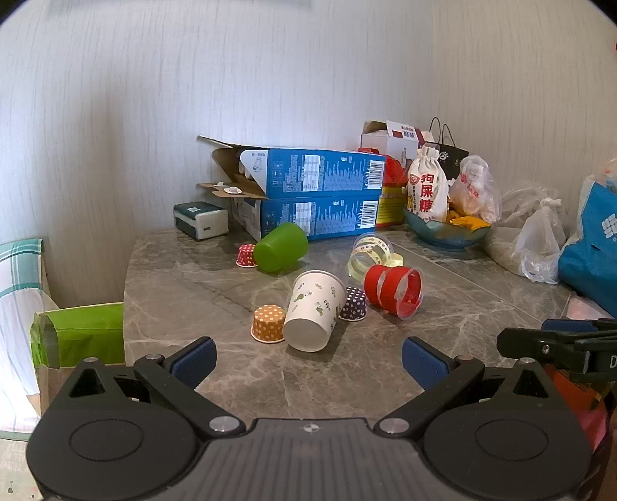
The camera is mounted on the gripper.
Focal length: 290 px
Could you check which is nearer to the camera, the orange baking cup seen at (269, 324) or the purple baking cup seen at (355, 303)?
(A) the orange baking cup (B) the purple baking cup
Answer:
A
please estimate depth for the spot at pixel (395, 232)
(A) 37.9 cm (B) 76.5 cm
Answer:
B
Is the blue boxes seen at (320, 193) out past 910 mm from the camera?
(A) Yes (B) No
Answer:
B
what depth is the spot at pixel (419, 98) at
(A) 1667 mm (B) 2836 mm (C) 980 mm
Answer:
C
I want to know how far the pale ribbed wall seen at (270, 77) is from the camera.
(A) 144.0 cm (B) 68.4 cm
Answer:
B
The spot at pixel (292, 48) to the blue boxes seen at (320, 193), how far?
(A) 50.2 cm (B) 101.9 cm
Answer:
A
